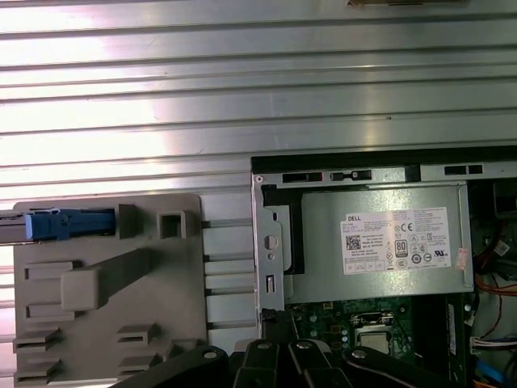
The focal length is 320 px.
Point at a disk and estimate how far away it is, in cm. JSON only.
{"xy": [69, 225], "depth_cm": 25.7}
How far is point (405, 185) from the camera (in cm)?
22.1
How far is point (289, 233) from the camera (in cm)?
21.0
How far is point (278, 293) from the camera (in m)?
0.207
